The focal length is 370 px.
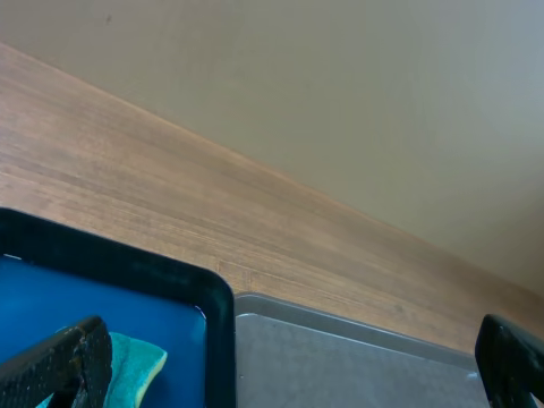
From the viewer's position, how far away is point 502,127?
2.095 ft

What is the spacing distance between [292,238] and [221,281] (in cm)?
21.2

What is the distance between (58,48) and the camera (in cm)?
52.1

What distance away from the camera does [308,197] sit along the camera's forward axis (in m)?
0.632

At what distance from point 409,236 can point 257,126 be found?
392mm

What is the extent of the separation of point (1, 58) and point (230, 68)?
28.9 cm

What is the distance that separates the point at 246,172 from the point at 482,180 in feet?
1.545

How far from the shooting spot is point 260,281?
1.295 feet

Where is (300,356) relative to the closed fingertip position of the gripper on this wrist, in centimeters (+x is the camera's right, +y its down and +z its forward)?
(2.2, 10.5, 23.7)

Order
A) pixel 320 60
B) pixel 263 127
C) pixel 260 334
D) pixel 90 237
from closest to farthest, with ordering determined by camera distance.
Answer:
pixel 90 237 < pixel 260 334 < pixel 320 60 < pixel 263 127

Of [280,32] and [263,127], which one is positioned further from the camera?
[263,127]

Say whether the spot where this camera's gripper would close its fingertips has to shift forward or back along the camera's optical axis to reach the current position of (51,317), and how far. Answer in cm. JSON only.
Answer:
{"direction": "forward", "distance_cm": 15.5}

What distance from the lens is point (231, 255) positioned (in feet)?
1.324

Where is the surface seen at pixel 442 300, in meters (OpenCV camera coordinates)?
(0.282, 0.160, 0.588)

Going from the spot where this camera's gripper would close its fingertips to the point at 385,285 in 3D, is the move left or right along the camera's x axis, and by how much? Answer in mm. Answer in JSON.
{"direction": "right", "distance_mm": 163}

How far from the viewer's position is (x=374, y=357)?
38.1 centimetres

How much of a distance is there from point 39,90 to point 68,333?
19.05 inches

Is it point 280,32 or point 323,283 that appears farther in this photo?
point 280,32

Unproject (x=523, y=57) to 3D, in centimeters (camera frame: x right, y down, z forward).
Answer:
(40.8, -23.9, 56.9)

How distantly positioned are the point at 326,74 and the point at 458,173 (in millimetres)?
332

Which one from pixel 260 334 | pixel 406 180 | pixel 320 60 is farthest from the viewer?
pixel 406 180

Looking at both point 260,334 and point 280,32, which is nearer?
point 260,334

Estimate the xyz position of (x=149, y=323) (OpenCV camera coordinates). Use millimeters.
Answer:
(-92, 90, 281)

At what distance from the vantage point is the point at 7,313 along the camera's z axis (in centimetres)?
23.9

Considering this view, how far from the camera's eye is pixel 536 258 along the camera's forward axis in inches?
33.17

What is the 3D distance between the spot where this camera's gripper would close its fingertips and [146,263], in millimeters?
218

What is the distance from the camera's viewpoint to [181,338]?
0.935 ft
